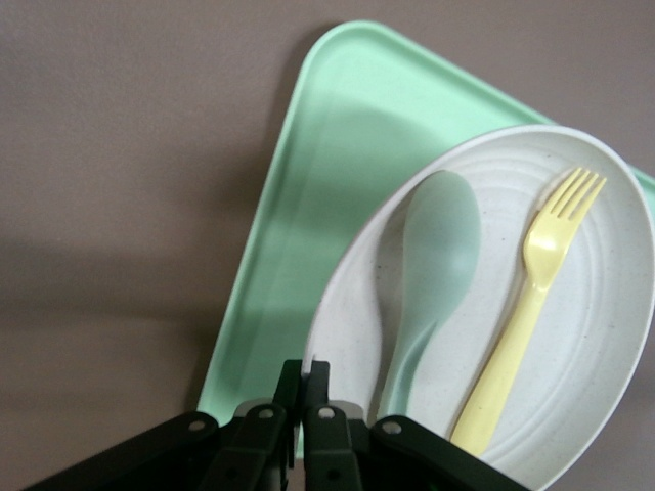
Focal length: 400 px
the fork at x=532, y=297 distance from viewpoint - 204mm
the plate at x=604, y=349 camera depth - 224mm
the spot at pixel x=432, y=413 depth - 196mm
the spot at pixel x=183, y=287 camera depth - 213mm
camera proximity the tray at x=328, y=163 vs the spot at pixel x=106, y=84 - the spot at pixel x=106, y=84
true distance the fork at x=532, y=297 to the tray at x=328, y=163 - 128mm
